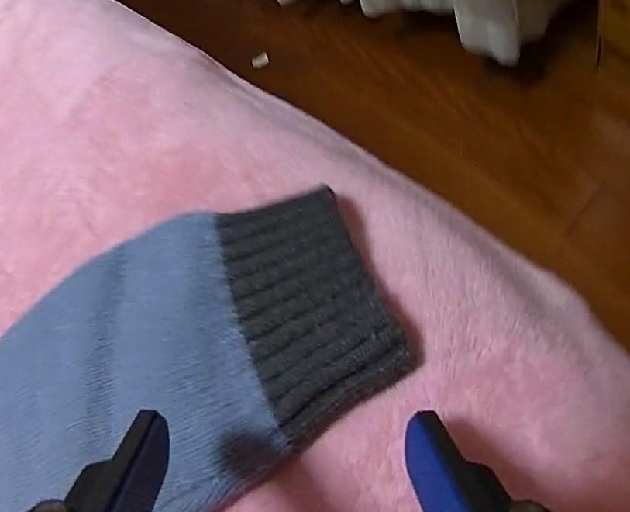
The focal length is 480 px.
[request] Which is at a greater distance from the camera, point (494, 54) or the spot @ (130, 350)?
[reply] point (494, 54)
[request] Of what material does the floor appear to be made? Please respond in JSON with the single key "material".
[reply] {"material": "wood"}
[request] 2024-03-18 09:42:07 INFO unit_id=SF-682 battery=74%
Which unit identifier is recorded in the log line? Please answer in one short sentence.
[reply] The recorded unit identifier is SF-682.
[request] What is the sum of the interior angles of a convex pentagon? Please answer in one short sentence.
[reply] The interior angles of a convex pentagon sum to 540 degrees.
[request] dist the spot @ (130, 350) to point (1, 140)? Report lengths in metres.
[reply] 0.233
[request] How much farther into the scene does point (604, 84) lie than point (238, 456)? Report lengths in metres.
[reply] 0.556
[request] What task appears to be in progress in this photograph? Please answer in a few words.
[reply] Handling or folding a garment
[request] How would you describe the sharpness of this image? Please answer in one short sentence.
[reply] The image is somewhat soft and lacks fine detail.
